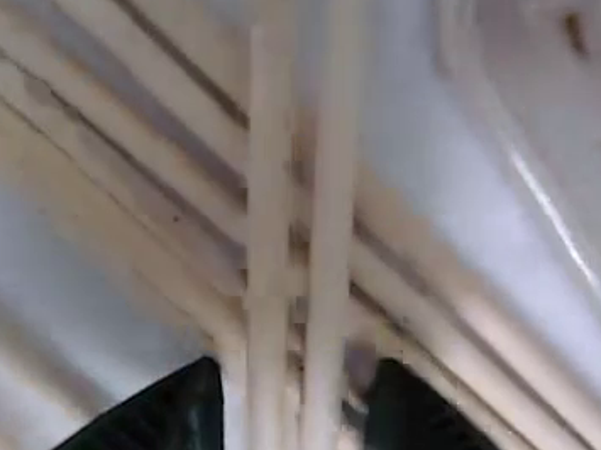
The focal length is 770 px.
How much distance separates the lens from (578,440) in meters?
0.153

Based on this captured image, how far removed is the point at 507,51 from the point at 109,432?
0.089 m

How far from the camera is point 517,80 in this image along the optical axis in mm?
135

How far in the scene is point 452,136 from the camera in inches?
5.27

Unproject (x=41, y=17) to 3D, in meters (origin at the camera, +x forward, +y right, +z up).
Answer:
(0.123, -0.042, 0.033)

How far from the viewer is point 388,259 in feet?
0.446

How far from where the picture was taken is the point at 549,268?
14.3cm

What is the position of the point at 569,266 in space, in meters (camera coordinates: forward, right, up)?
(0.143, 0.048, -0.008)

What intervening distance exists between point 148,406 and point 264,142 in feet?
0.156

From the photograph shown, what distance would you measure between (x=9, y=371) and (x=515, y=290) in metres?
0.094

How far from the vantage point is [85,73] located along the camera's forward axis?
125 millimetres

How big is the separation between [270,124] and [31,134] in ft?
0.132

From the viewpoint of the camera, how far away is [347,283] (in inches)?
5.29

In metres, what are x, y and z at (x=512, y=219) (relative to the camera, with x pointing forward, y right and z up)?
(0.139, 0.037, 0.001)

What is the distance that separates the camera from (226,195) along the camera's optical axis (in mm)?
135

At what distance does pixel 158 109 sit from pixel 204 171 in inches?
0.52

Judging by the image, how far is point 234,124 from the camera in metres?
0.131
